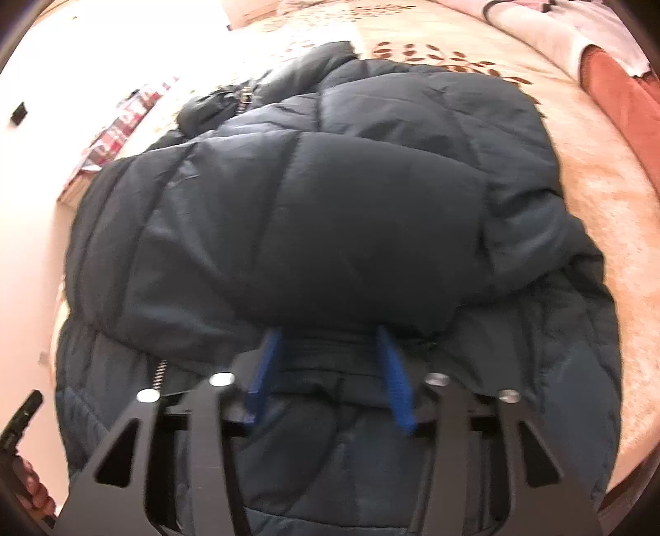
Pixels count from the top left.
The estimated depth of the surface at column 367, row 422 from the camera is 9 cm.
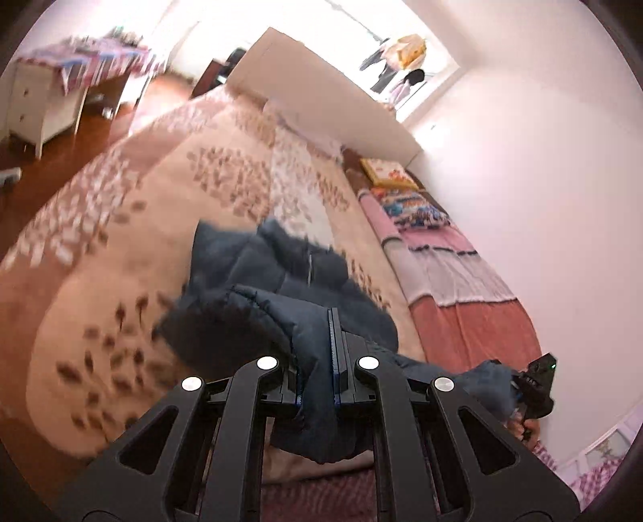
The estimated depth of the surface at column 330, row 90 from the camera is 156 cm.
